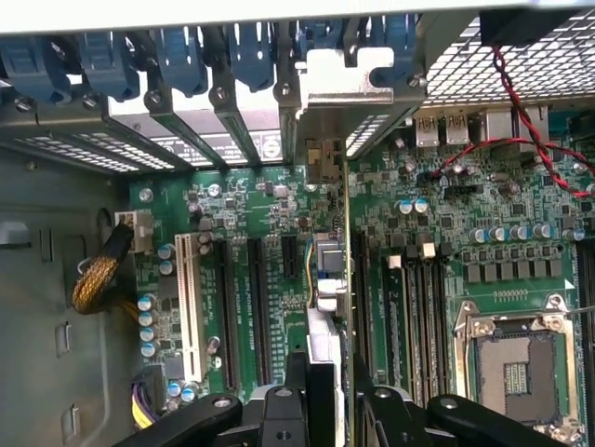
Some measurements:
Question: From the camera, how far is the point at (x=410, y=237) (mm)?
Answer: 226 mm

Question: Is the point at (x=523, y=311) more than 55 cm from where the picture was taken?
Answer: Nope

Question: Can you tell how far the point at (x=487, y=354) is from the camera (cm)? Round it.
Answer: 23 cm

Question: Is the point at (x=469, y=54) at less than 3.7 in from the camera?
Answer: Nope

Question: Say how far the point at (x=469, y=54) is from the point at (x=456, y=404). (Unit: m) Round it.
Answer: 0.12 m

